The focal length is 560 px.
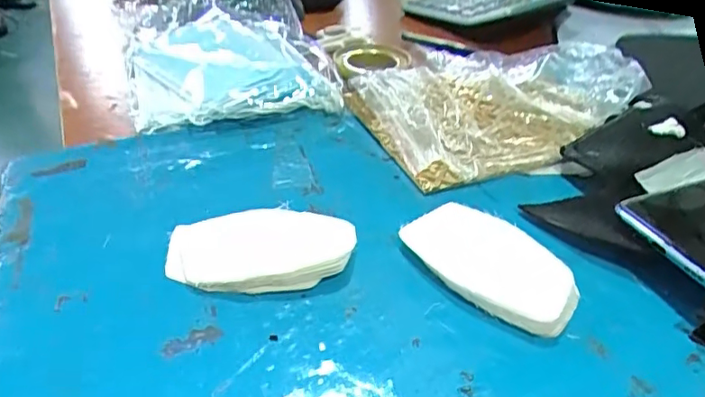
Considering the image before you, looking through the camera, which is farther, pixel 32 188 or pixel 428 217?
pixel 32 188

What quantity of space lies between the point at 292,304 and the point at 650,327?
0.183 meters

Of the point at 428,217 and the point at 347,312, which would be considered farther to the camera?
the point at 428,217

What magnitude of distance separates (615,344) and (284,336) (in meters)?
0.163

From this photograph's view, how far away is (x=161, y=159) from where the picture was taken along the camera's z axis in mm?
403

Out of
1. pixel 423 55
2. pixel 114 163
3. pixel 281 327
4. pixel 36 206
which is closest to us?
pixel 281 327

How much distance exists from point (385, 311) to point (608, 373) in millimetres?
109

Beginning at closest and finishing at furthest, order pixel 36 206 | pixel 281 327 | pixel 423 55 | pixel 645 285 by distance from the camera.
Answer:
pixel 281 327, pixel 645 285, pixel 36 206, pixel 423 55

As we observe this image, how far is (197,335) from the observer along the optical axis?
0.897 ft

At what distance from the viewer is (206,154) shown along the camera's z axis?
1.363 ft

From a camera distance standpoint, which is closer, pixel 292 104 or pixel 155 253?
pixel 155 253

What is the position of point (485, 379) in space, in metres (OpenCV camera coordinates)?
(0.061, 0.083, 0.257)

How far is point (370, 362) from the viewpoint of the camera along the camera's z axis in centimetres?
26.4

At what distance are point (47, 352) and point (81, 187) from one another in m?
0.148

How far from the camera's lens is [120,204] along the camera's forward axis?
36.3 centimetres

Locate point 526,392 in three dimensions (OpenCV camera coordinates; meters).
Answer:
(0.078, 0.087, 0.251)

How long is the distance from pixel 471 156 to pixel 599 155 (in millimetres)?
86

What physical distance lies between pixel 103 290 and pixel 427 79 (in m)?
0.304

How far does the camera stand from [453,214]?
0.333 m

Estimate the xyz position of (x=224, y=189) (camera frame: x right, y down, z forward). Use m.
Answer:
(-0.087, -0.006, 0.381)

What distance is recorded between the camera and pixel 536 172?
40.1 centimetres

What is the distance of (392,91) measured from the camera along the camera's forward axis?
45.8cm

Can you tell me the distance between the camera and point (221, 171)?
1.311 feet
